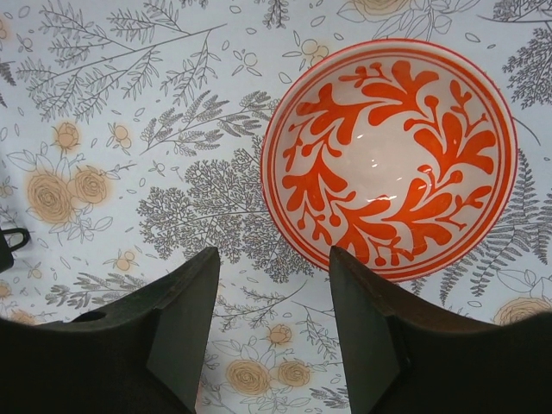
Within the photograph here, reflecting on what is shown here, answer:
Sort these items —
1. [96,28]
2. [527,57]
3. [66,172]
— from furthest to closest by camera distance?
[66,172] > [96,28] > [527,57]

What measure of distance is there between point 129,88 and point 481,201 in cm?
22.1

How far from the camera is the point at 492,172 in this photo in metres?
0.154

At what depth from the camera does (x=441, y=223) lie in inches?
6.95

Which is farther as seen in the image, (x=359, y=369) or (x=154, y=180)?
(x=154, y=180)

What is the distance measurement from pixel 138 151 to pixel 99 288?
0.429ft

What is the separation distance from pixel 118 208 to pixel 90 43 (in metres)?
0.115

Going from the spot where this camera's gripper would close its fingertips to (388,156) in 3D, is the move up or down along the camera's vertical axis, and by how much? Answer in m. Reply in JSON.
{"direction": "up", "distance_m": 0.050}

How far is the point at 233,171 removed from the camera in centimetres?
23.2

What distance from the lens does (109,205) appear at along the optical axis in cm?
26.0

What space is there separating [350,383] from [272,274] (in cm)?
15.1

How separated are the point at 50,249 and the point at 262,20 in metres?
0.250

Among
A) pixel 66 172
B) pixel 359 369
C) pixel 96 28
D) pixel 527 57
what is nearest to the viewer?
pixel 359 369

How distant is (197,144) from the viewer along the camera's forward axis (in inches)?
9.08

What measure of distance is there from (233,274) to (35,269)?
0.182 m

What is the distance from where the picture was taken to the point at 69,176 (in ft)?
0.845

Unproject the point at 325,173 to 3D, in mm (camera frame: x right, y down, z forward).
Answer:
(29, -22, 200)

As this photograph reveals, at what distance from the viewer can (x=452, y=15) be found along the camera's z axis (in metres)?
0.180

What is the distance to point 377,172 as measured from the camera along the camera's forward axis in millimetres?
199

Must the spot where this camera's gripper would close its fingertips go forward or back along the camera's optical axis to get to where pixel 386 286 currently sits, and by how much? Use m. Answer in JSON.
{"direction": "back", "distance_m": 0.053}

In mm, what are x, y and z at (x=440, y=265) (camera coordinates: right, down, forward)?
(80, 27, 165)

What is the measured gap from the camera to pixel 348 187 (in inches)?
7.98

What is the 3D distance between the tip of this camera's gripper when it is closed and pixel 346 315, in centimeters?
4.8

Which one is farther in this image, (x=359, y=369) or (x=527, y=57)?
(x=527, y=57)

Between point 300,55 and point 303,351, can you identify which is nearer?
point 300,55

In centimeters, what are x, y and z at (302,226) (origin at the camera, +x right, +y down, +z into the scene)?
(1.4, 0.9, 18.4)

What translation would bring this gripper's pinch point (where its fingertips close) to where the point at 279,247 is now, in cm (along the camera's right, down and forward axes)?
(0.3, 0.8, 9.5)
